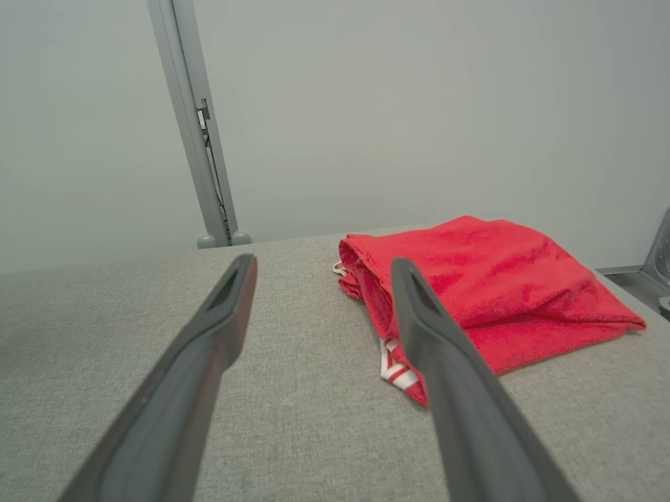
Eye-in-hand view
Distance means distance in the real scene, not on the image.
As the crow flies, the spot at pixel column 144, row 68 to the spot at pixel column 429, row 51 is 47cm.
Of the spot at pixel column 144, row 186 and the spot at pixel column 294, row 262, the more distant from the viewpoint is the spot at pixel column 144, row 186.
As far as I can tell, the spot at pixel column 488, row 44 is 57cm from the camera.
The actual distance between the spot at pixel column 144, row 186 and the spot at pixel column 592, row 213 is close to 95cm.
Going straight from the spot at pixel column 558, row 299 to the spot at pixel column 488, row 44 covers 51cm.
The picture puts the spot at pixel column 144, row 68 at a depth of 53cm.
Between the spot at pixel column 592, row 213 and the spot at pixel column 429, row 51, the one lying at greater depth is the spot at pixel column 592, row 213.
